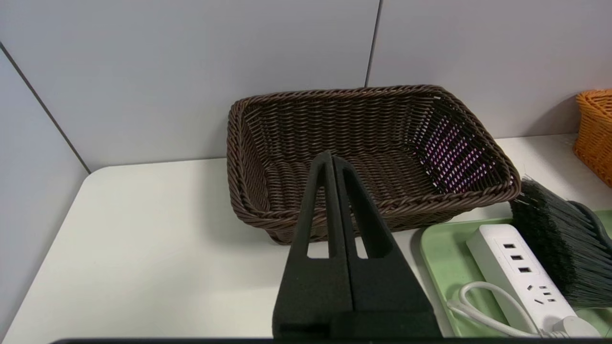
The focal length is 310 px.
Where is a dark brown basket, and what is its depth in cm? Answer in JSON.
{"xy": [373, 144], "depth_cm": 46.1}
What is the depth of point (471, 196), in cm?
30.0
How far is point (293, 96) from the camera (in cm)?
39.8
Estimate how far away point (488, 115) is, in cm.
47.9
